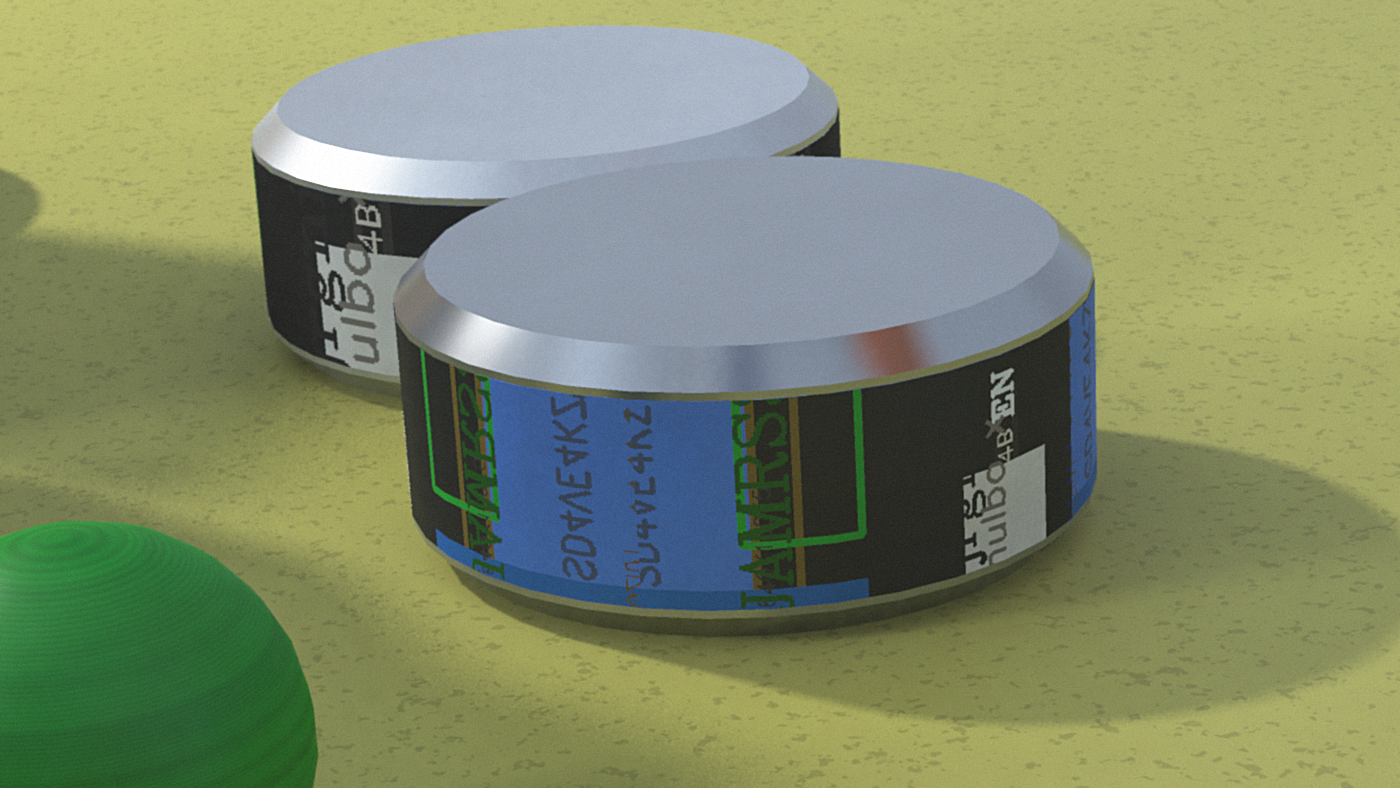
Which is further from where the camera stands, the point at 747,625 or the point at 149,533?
the point at 747,625

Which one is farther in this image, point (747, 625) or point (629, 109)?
point (629, 109)

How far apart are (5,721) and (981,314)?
132 mm

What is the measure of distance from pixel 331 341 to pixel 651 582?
0.102 m

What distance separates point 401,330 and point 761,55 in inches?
4.54

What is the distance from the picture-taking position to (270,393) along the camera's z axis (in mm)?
461

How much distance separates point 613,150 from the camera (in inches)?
17.34

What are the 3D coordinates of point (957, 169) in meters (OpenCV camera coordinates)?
(0.043, -0.038, 0.550)

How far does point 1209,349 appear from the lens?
1.502ft

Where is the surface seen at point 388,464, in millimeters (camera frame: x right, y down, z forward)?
(-41, 9, 432)

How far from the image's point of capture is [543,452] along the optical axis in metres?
0.369

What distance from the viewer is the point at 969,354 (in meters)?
0.367

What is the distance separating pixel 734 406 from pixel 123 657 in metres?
0.094

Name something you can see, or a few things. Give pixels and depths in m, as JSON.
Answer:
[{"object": "can", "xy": [749, 393], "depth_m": 0.359}]

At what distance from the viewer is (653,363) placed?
0.362 meters

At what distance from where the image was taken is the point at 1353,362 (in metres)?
0.450

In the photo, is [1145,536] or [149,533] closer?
[149,533]

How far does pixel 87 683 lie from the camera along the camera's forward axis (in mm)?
284
